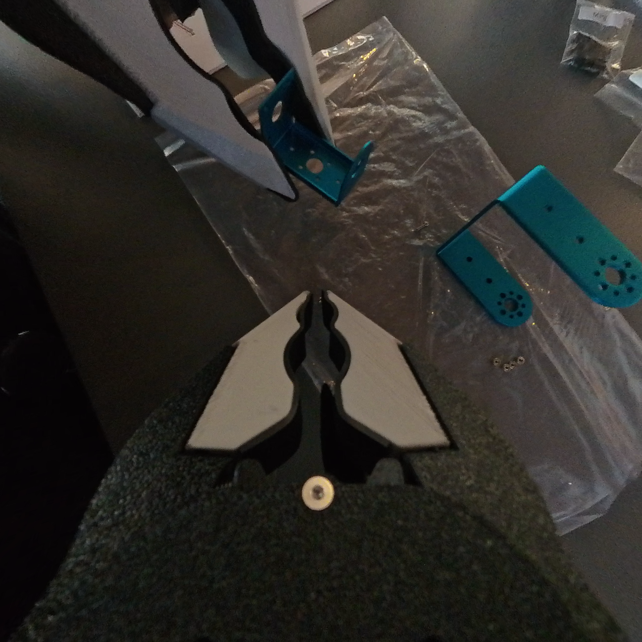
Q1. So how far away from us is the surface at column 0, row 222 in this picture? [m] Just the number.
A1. 0.155

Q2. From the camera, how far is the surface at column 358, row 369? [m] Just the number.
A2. 0.085

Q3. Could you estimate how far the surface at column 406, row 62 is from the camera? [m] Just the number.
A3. 0.179

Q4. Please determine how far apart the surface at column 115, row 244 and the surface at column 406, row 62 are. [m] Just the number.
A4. 0.219

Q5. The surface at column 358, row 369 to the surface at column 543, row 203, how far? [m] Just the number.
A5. 0.102

